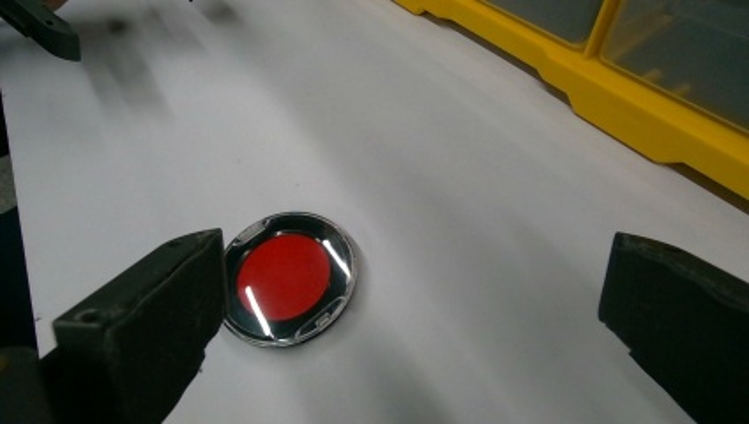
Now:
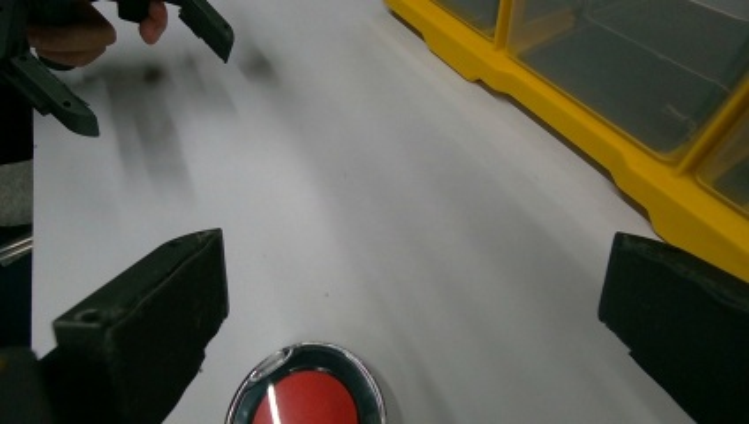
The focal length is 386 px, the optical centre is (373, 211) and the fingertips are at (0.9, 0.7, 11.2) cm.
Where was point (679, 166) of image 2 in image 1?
[586, 49]
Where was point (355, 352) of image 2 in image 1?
[328, 223]
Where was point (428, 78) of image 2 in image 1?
[380, 15]
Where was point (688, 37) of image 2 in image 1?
out of view
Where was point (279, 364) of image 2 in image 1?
[258, 233]
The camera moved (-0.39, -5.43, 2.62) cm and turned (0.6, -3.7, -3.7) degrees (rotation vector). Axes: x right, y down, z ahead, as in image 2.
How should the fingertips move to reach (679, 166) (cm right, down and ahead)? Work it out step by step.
In image 1: (586, 49)
Lens distortion: small
Corrected for the turn = (586, 49) rotated by (-0.6, 3.7, 3.7) degrees = (629, 63)
Parallax in y = 63 − 166 = -103 px
Pixels from centre = 63 − 211 = -148 px
Depth = (focal length × move down − pixels from centre × move ahead) / parallax = (386 × (-5.43) − (-148) × 2.62) / (-103) = (-2095.98 − (-387.76)) / (-103) = -1708.22 / (-103) = 16.6 cm
Right of the camera ≈ 13.3 cm
Down from the camera ≈ -2.0 cm
Offset = (right, down, depth) − fingertips = (13.3, -2.0, 16.6) − (0.9, 0.7, 11.2) = (12.4, -2.7, 5.4) cm
Between the fingers? no
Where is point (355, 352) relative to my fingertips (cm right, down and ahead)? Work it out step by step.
In image 1: (328, 223)
Lens distortion: small
Corrected for the turn = (328, 223) rotated by (-0.6, 3.7, 3.7) degrees = (352, 225)
Parallax in y = 225 − 352 = -127 px
Pixels from centre = 225 − 211 = 14 px
Depth = (focal length × move down − pixels from centre × move ahead) / parallax = (386 × (-5.43) − 14 × 2.62) / (-127) = (-2095.98 − 36.68) / (-127) = -2132.66 / (-127) = 16.8 cm
Right of the camera = (x − centre x) × depth / focal length = (355 − 373) × 16.8 / 386 = -0.8 cm
Down from the camera = (y − centre y) × depth / focal length = (352 − 211) × 16.8 / 386 = 6.1 cm
Offset = (right, down, depth) − fingertips = (-0.8, 6.1, 16.8) − (0.9, 0.7, 11.2) = (-1.7, 5.4, 5.6) cm
Between the fingers? no
